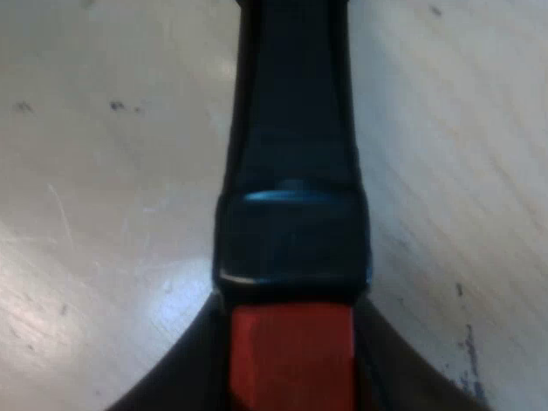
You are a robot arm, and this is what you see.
The point at (377, 347) lies at roughly 8.5 cm from the camera.
The distance from the camera to the point at (306, 106) is 10.4 cm.
The point at (489, 380) sits 15.3 cm from the camera.
Between the point at (270, 215) and the point at (197, 204), the distance is 6.8 cm.
The segment joining the point at (58, 221) and the point at (377, 347) has a length of 10.7 cm.
The actual distance between the point at (393, 116) and the point at (306, 106) is close to 7.4 cm.
